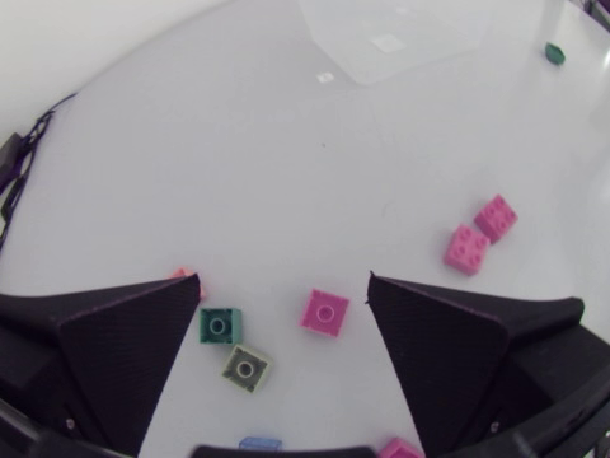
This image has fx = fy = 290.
[INFO] the yellow-green brick at x=247, y=367 distance to camera (inches): 8.2
[INFO] farther of the spot at x=273, y=89 and the teal brick at x=220, y=326: spot at x=273, y=89
[INFO] the spot at x=308, y=98 depth value (inches): 12.5
[INFO] the spot at x=144, y=379 z-depth (inches): 2.5
[INFO] the spot at x=126, y=172 z-depth (inches): 13.0
